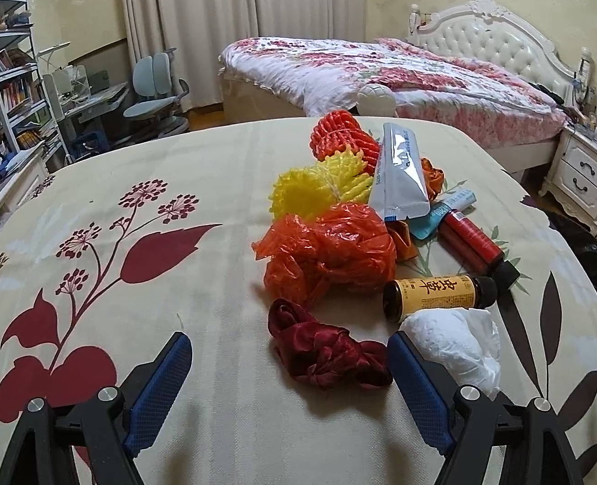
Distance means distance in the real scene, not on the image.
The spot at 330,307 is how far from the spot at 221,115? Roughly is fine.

approx. 2.69 meters

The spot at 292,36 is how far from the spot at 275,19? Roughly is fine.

approx. 0.27 meters

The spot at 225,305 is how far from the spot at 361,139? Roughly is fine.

approx. 0.17 meters

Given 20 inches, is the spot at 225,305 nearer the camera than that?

yes

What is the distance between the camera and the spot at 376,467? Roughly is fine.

approx. 0.09 meters

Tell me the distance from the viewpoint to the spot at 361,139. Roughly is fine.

approx. 0.22 meters

